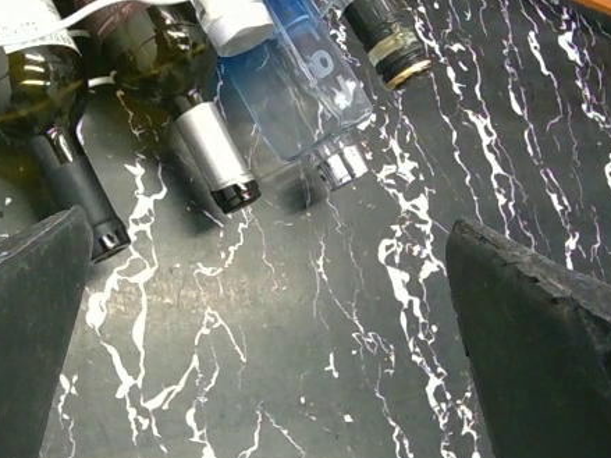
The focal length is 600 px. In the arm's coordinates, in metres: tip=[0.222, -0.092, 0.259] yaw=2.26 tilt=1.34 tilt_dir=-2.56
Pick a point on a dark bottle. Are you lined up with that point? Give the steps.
Dark bottle: at (151, 39)
Where the gripper would land if it went straight down: (102, 343)
Offset right in the image ≈ 0.000 m
Offset up in the image ≈ 0.174 m
Image right, in the arm's axes = (cos(yaw), sin(yaw)) = (cos(2.26), sin(2.26)) = (-0.636, 0.772)
Image up, in the arm's axes = (-sin(yaw), cos(yaw)) = (-0.772, -0.636)
Move = offset right · image right + offset up · image up = 0.000 · (-0.636, 0.772) + 0.174 · (-0.772, -0.636) = (-0.134, -0.111) m
Target = tip + move = (0.222, -0.092) + (-0.134, -0.111) = (0.088, -0.203) m
Length of the move = √((-0.134)² + (-0.111)²) = 0.174 m
Lined up (within 0.02 m)? 0.174 ≥ 0.02, so no
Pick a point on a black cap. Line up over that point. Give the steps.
Black cap: at (233, 196)
Where the gripper would land if it went straight down: (102, 343)
Offset right in the image ≈ 0.062 m
Offset up in the image ≈ 0.084 m
Image right, in the arm's axes = (cos(yaw), sin(yaw)) = (cos(2.26), sin(2.26)) = (-0.636, 0.772)
Image up, in the arm's axes = (-sin(yaw), cos(yaw)) = (-0.772, -0.636)
Move = offset right · image right + offset up · image up = 0.062 · (-0.636, 0.772) + 0.084 · (-0.772, -0.636) = (-0.104, -0.006) m
Target = tip + move = (0.222, -0.092) + (-0.104, -0.006) = (0.118, -0.098) m
Length of the move = √((-0.104)² + (-0.006)²) = 0.104 m
Already lined up (within 0.02 m)? 0.104 ≥ 0.02, so no
